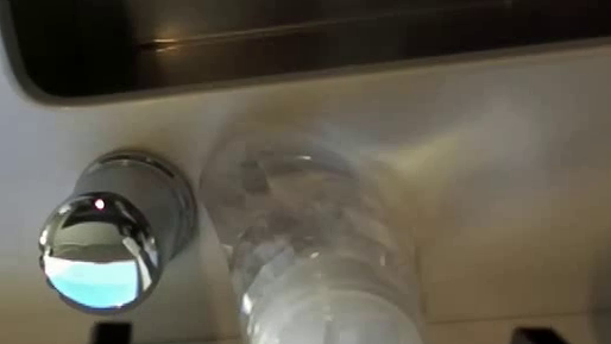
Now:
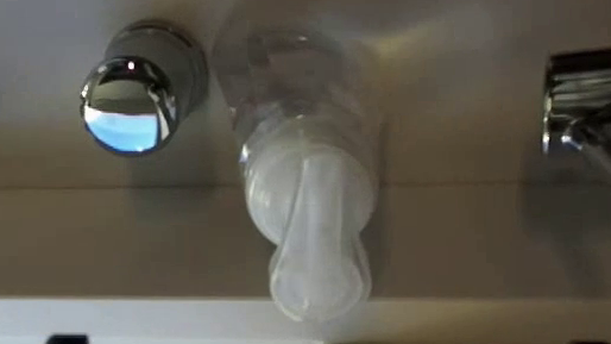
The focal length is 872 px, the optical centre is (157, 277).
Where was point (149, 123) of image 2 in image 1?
[126, 271]
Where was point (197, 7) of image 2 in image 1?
[180, 131]
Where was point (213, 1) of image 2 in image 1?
[197, 123]
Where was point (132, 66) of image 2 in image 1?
[101, 204]
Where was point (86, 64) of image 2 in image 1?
[49, 204]
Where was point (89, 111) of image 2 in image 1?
[51, 261]
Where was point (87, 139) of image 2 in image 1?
[52, 296]
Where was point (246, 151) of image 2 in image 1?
[249, 301]
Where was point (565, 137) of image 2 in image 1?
out of view
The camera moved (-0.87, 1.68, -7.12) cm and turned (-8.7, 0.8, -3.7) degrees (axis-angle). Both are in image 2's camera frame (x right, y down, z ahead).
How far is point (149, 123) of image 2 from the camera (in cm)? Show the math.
Same point in image 1: (126, 271)
Lens distortion: small
Without the rotation = (126, 271) rotated by (8.7, -0.8, 3.7) degrees = (118, 135)
Parallax in x = 118 - 149 = -31 px
Pixels from centre = 118 - 157 = -39 px
Depth = (focal length * move right - pixels from centre * move ahead) / parallax = (872 * (-0.87) - (-39) * (-7.12)) / (-31) = (-758.64 - 277.68) / (-31) = -1036.32 / (-31) = 33.4 cm
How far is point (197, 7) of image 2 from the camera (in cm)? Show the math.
Same point in image 1: (180, 131)
Lens distortion: small
Without the rotation = (180, 131) rotated by (8.7, -0.8, 3.7) degrees = (183, -8)
Parallax in y = -8 - 7 = -15 px
Pixels from centre = -8 - 277 = -285 px
Depth = (focal length * move down - pixels from centre * move ahead) / parallax = (872 * 1.68 - (-285) * (-7.12)) / (-15) = (1464.96 - 2029.2) / (-15) = -564.24 / (-15) = 37.6 cm
